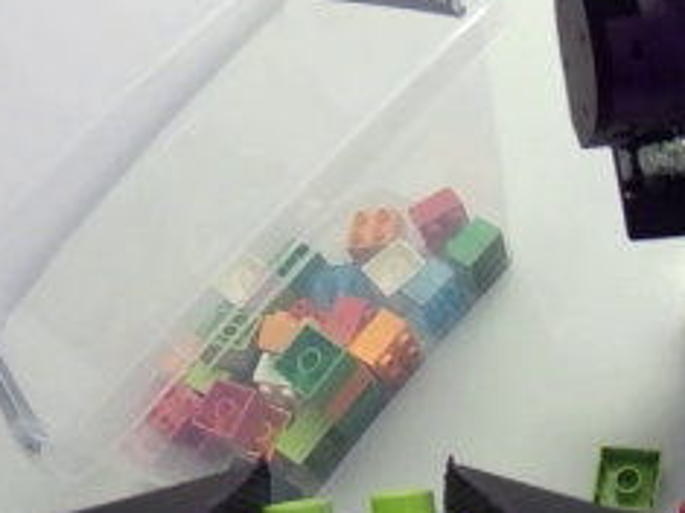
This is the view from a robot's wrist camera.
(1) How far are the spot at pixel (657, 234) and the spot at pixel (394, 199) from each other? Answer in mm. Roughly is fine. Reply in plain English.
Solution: Straight-line distance, the spot at pixel (657, 234) to the spot at pixel (394, 199): 115 millimeters.
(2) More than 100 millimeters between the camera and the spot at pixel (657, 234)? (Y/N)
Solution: Y.
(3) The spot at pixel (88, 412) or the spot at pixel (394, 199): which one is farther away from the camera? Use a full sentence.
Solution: Of the spot at pixel (88, 412) and the spot at pixel (394, 199), the more remote from the camera is the spot at pixel (394, 199).
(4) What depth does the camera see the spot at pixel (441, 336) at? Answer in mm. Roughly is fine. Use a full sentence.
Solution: In camera coordinates, the spot at pixel (441, 336) has a depth of 386 millimeters.
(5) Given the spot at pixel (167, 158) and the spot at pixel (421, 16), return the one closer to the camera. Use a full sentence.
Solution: Comparing how far the spot at pixel (167, 158) and the spot at pixel (421, 16) are from the camera, the nearer is the spot at pixel (421, 16).
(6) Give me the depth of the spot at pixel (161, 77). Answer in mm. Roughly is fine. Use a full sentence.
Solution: Measured from the camera, the spot at pixel (161, 77) is 374 millimeters away.
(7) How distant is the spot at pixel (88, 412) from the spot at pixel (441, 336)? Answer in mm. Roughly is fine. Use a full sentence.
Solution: Measured point to point, the spot at pixel (441, 336) and the spot at pixel (88, 412) are 227 millimeters apart.
